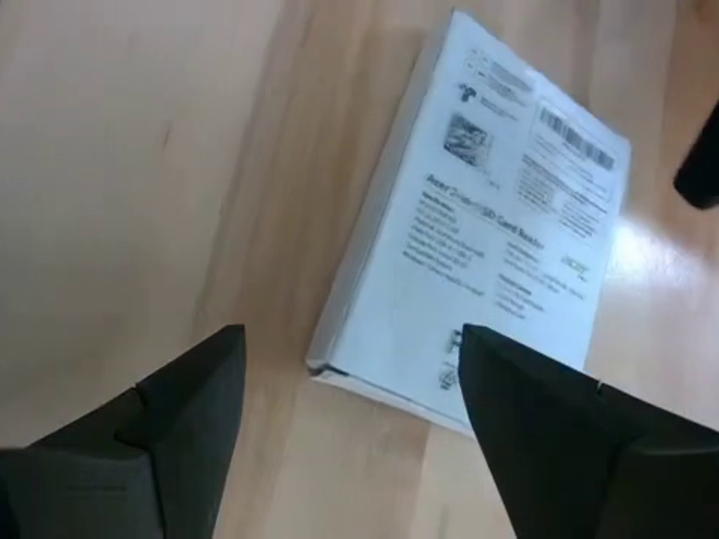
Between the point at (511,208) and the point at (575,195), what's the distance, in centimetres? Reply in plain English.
The point at (511,208) and the point at (575,195) sit about 2.7 centimetres from each other.

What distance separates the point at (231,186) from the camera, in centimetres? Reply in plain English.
The range from the camera to the point at (231,186) is 10.9 centimetres.

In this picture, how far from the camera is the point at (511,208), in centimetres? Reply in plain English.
The depth of the point at (511,208) is 13.6 centimetres.

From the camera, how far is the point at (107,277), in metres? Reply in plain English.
Looking through the camera, the point at (107,277) is about 0.094 metres away.

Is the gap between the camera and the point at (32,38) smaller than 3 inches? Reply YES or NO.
NO

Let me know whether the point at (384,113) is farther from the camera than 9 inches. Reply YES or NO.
NO

